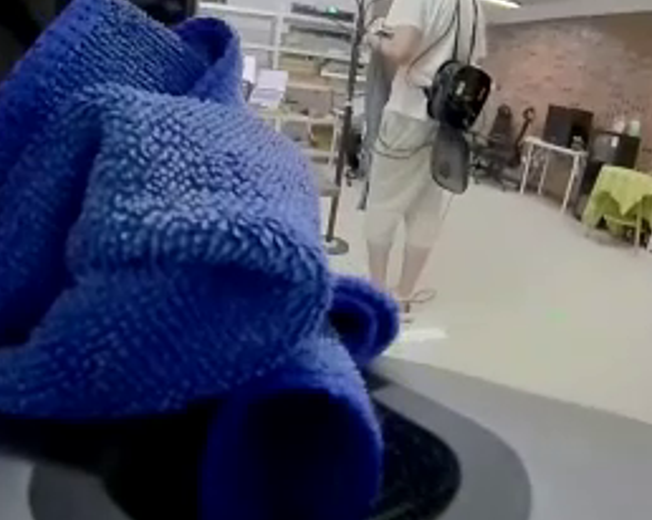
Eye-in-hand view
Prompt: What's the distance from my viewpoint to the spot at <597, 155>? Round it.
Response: 3.8 metres.

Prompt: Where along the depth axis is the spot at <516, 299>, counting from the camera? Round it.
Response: 2.3 metres.

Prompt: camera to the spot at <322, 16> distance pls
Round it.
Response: 3.3 metres.

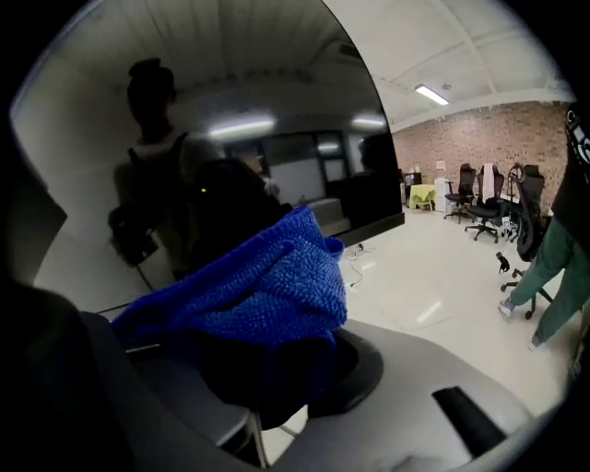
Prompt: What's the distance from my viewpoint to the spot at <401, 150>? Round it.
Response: 3.3 metres.

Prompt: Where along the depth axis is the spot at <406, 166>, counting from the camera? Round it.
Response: 3.3 metres.

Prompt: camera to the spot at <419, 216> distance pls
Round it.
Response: 2.6 metres.

